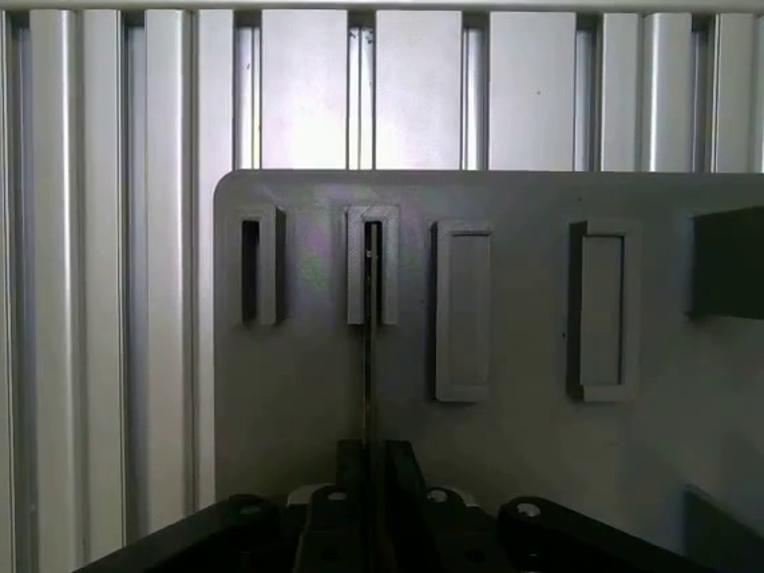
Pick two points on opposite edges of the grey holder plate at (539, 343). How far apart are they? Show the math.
Physical size ≈ 16.7 cm
Edge pixels: (216, 346), (710, 354)
Apparent size = √((710 − 216)² + (354 − 346)²) = 494 px
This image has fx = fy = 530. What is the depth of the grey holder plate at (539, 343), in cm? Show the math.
Distance = focal length × physical size / apparent size = 530 × 16.7 / 494 = 17.9 cm
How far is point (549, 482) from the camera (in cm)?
17.8
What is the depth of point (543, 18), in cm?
18.2
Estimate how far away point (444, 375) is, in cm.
16.8
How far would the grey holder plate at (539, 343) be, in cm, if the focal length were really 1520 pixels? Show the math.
Distance = focal length × physical size / apparent size = 1520 × 16.7 / 494 = 51.4 cm
